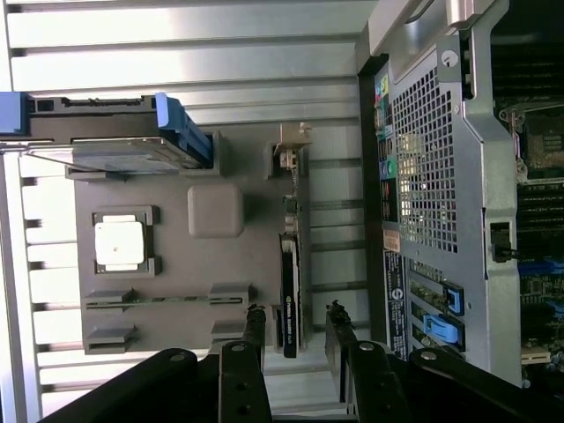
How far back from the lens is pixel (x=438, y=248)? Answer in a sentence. In this image, the depth of pixel (x=438, y=248) is roughly 8.5 in.
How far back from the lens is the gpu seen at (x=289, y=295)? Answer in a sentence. In this image, the depth of the gpu seen at (x=289, y=295) is roughly 10.0 in.
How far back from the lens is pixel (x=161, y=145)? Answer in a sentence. In this image, the depth of pixel (x=161, y=145) is roughly 7.4 in.
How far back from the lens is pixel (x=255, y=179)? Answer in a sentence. In this image, the depth of pixel (x=255, y=179) is roughly 12.8 in.
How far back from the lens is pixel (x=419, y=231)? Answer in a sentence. In this image, the depth of pixel (x=419, y=231) is roughly 9.6 in.
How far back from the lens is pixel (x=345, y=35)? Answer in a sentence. In this image, the depth of pixel (x=345, y=35) is roughly 12.9 in.
